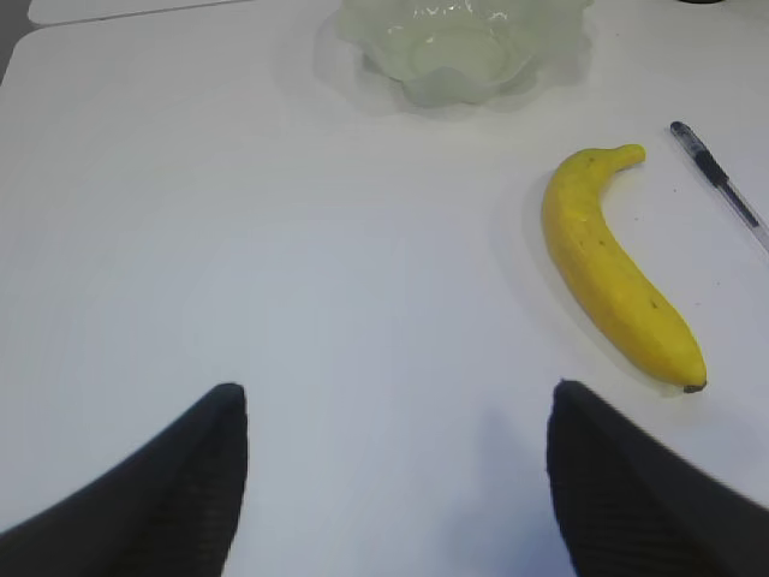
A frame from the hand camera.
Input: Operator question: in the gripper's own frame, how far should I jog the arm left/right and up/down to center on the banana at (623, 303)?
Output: 13.7 centimetres right, 7.2 centimetres down
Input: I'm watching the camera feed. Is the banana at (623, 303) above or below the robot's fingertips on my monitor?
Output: above
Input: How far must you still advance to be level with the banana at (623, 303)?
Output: 22.0 centimetres
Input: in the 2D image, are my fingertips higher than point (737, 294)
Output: no
